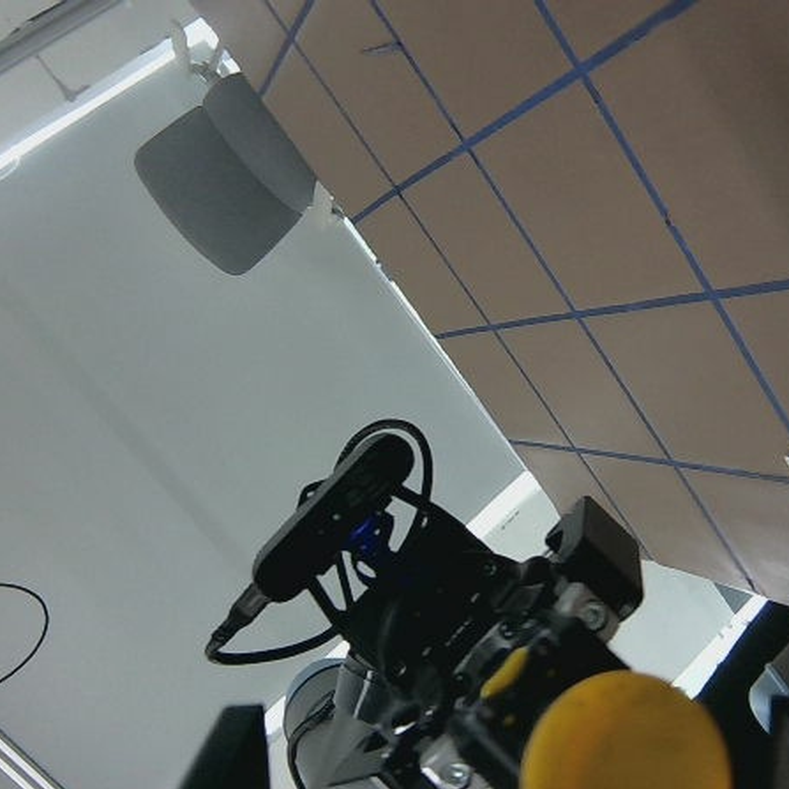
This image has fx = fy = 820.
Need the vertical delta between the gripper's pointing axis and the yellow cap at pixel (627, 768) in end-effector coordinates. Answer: Down by 2.3 centimetres
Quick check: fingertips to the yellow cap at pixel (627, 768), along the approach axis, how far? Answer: 2.3 centimetres
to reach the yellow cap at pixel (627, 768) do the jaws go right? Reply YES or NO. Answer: YES
